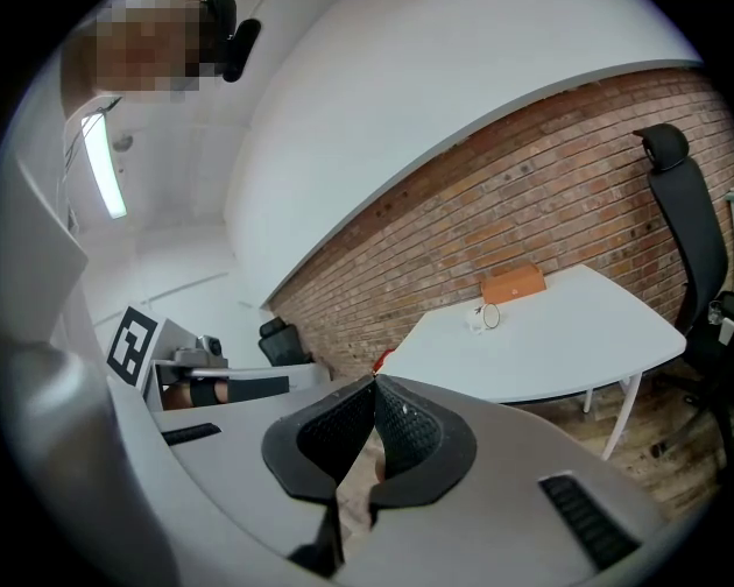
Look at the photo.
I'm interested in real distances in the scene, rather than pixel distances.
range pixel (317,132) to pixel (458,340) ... 132.3 centimetres
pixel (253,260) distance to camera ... 201.3 centimetres
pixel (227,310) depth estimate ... 228.6 centimetres
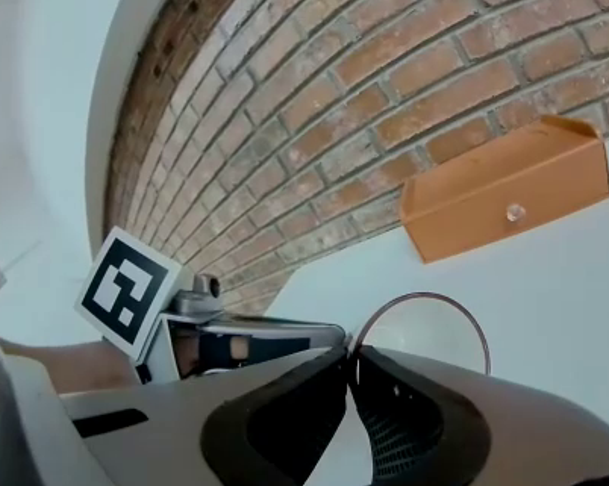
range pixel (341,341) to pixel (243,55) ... 49.0 centimetres
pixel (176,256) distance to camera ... 92.3 centimetres
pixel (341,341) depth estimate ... 16.1 centimetres
